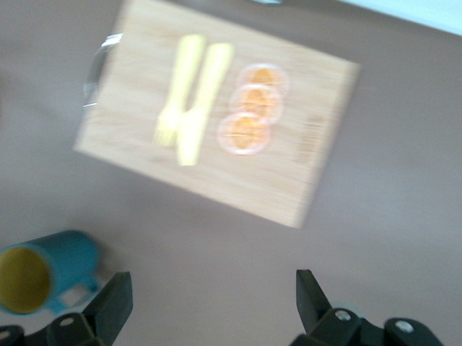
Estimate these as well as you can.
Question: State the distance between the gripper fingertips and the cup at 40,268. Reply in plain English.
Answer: From the fingertips, the distance to the cup at 40,268 comes to 30.9 centimetres.

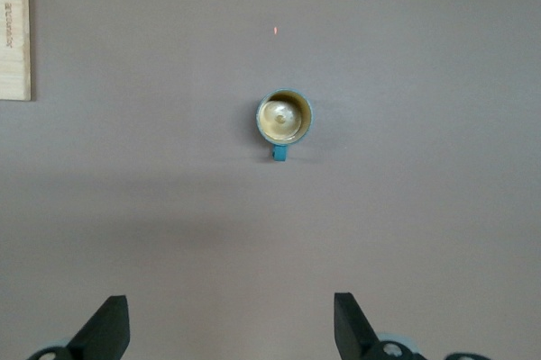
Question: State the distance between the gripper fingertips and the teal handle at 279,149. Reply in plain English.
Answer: From the fingertips, the distance to the teal handle at 279,149 comes to 42.3 centimetres.

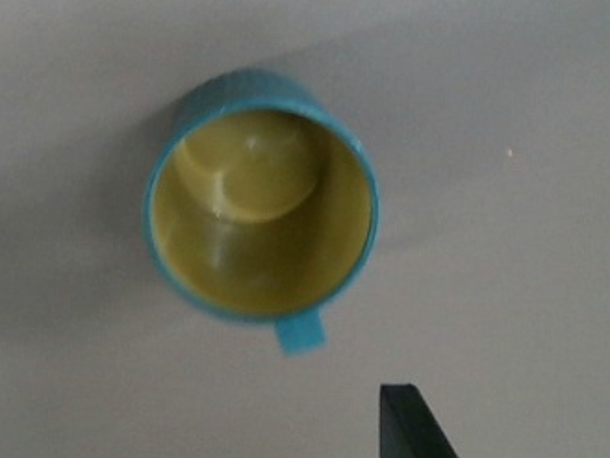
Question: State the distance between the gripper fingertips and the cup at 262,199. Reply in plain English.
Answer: From the fingertips, the distance to the cup at 262,199 comes to 18.0 centimetres.

